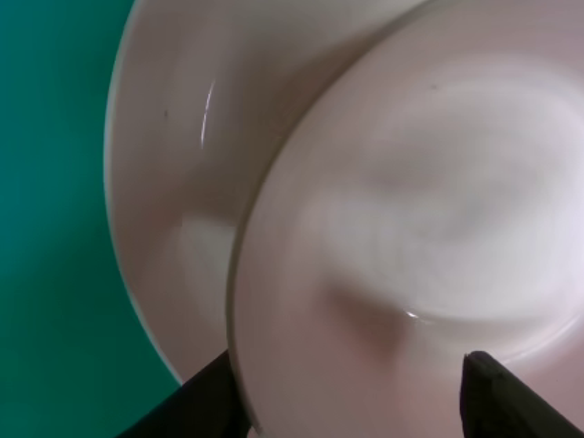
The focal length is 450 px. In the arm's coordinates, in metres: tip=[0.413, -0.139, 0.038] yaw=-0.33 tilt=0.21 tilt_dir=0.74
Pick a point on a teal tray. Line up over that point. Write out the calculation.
Teal tray: at (42, 373)
Going straight down, the gripper lands at: (345, 302)
Gap right in the image ≈ -0.092 m
Gap up in the image ≈ -0.025 m
Image right, in the arm's axes = (cos(yaw), sin(yaw)) = (cos(-0.33), sin(-0.33)) = (0.946, -0.324)
Image up, in the arm's axes = (-sin(yaw), cos(yaw)) = (0.324, 0.946)
Move = gap right × image right + gap up × image up = -0.092 × (0.946, -0.324) + (-0.025) × (0.324, 0.946) = (-0.095, 0.006) m
Target = tip + move = (0.413, -0.139) + (-0.095, 0.006) = (0.318, -0.133) m
Distance to move = √((-0.095)² + 0.006²) = 0.095 m
Already lined up (within 0.02 m)? 0.095 ≥ 0.02, so no
